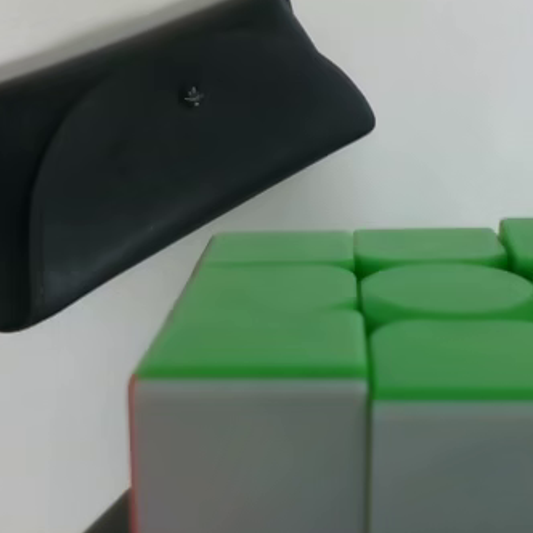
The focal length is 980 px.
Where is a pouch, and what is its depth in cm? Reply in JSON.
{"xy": [132, 153], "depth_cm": 32.3}
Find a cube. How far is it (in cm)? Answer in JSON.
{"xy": [479, 440], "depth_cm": 7.2}
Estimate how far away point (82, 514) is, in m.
0.370
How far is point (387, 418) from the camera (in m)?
0.071
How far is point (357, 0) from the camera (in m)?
0.433
